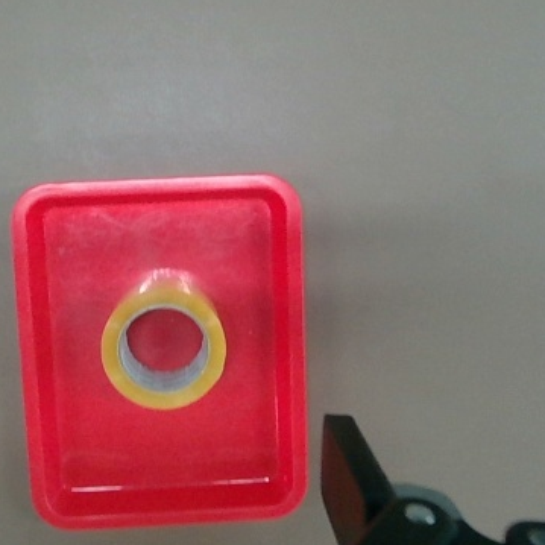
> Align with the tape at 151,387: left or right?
left
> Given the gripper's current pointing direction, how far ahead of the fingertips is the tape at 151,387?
355 millimeters
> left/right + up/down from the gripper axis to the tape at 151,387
25 millimeters to the left; 139 millimeters down
